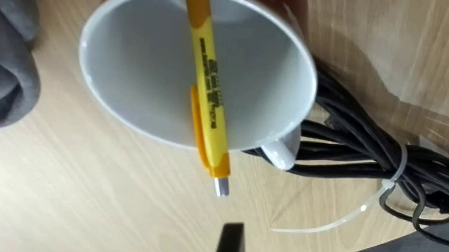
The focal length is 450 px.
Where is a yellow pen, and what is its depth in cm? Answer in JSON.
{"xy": [209, 85], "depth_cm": 20.0}
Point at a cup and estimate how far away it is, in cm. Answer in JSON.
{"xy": [145, 72], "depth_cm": 20.1}
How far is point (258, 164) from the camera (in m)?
0.40
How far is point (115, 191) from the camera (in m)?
0.45
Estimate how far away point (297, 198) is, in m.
0.46
